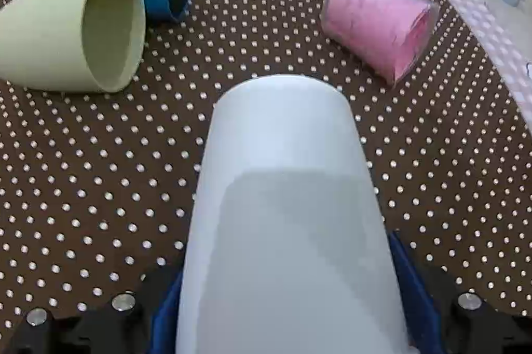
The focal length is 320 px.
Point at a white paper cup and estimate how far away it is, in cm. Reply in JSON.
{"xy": [290, 302], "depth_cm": 7.0}
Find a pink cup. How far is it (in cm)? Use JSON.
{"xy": [379, 21], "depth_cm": 18.6}
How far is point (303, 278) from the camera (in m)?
0.074
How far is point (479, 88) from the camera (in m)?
0.242
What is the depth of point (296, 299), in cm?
7.1
